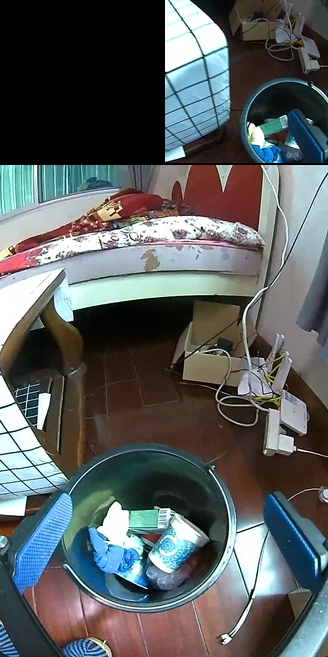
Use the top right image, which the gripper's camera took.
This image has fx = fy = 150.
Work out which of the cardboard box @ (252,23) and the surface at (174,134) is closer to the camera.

The surface at (174,134).

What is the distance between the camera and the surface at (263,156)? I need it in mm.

347 millimeters.

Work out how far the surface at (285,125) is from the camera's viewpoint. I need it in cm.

42.2 centimeters.

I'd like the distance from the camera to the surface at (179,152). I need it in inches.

14.7 inches.

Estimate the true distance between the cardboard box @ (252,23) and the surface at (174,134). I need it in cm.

68.4 centimeters.

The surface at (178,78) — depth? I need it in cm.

15.5 centimeters.

